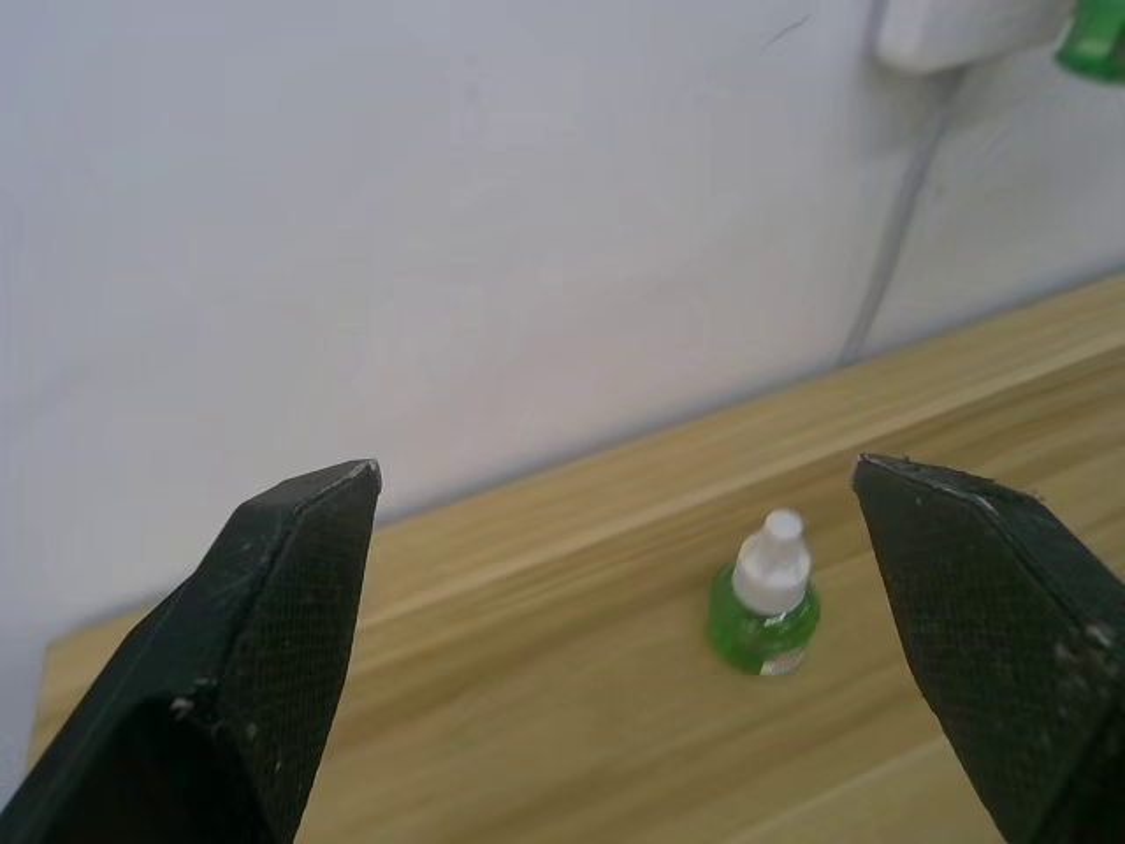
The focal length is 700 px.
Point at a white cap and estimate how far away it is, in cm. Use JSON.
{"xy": [770, 572], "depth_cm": 27.0}
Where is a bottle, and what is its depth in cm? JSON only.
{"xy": [763, 616], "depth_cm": 28.2}
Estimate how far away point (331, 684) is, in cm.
8.1
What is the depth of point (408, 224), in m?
0.266
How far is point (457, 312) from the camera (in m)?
0.298
